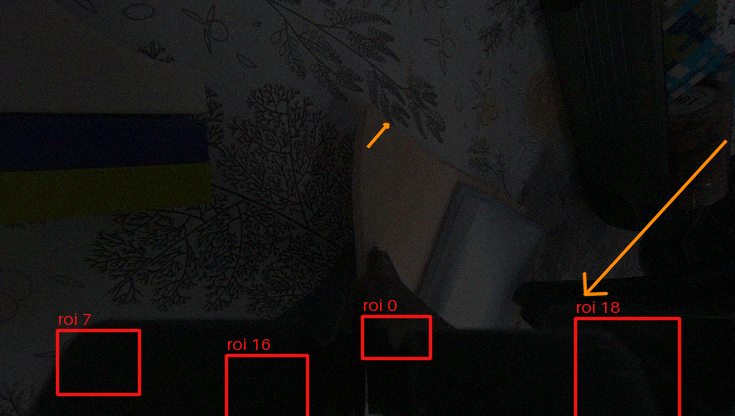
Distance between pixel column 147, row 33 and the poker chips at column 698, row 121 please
9.7 in
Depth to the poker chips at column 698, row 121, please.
7.5 in
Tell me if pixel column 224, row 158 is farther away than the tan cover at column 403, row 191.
no
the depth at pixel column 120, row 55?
2.8 in
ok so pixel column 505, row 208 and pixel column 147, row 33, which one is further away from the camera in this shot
pixel column 505, row 208
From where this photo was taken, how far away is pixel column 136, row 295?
4.3 in
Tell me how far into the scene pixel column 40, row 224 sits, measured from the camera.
3.7 in
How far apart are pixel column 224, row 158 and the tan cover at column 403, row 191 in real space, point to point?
2.9 in
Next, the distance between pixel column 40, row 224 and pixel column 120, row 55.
2.1 in
